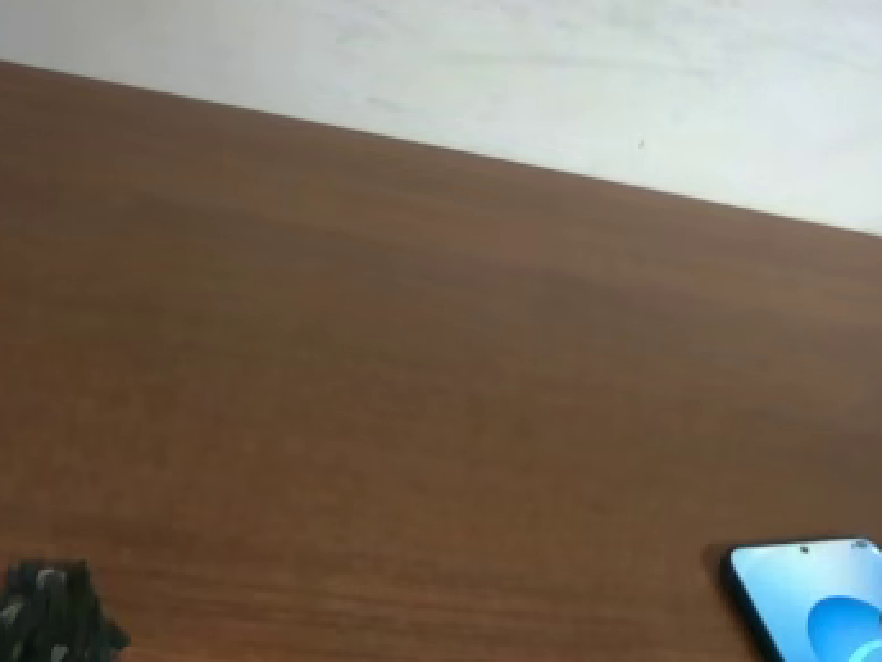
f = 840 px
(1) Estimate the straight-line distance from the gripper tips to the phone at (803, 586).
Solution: 26.7 cm
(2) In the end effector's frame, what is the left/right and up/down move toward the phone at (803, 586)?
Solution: 11.8 cm to the right, then 16.6 cm down
